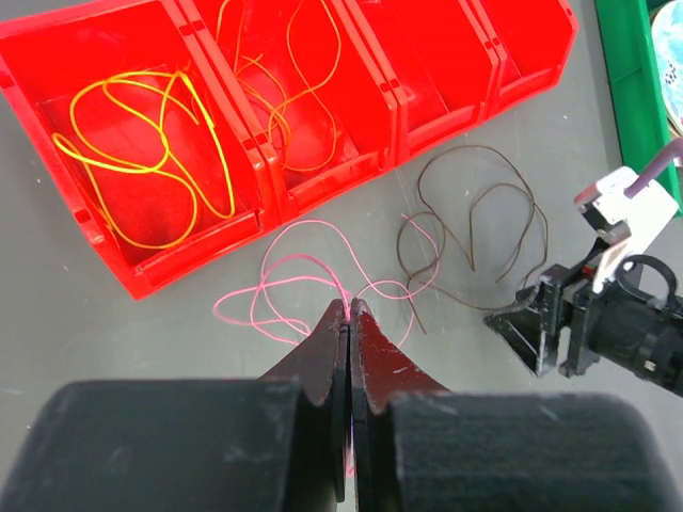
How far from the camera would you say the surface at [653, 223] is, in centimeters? 27.3 cm
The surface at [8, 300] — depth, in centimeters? 29.5 cm
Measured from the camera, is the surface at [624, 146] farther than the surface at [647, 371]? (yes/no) Yes
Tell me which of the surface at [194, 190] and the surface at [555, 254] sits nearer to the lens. The surface at [194, 190]
